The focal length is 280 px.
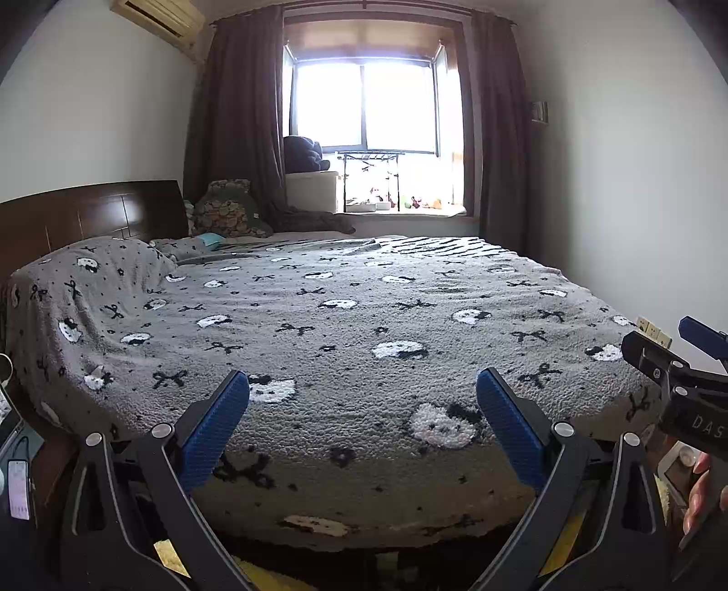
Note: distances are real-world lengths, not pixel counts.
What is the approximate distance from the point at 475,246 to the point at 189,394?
4.432 feet

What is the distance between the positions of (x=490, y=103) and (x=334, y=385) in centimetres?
210.6

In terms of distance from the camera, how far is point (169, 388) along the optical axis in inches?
13.79

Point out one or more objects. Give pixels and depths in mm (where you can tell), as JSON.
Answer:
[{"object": "patterned cushion", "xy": [228, 206], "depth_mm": 1632}, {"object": "dark wooden headboard", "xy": [87, 213]}, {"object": "phone", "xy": [18, 489]}, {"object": "bright window", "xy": [364, 108]}, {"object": "grey cat-and-bow blanket", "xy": [346, 318], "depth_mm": 606}]

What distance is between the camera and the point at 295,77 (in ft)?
6.961

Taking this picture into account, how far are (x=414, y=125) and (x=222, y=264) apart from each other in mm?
2221

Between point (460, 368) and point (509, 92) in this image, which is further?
point (509, 92)

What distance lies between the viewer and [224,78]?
4.525ft

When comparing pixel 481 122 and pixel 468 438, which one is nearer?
pixel 468 438

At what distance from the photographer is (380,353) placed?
0.464 metres

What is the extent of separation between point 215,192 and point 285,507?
1.905 meters

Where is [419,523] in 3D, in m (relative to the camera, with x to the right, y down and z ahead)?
(0.072, 0.306, 0.273)

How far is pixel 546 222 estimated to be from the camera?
1676mm

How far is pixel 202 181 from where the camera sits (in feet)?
5.463

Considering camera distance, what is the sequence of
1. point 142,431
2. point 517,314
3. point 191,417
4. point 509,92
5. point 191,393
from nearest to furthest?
point 191,417, point 142,431, point 191,393, point 517,314, point 509,92

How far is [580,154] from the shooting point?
1.216 m

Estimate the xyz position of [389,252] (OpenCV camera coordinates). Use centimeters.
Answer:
(10.6, -16.8, 117.9)

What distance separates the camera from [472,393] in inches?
13.55
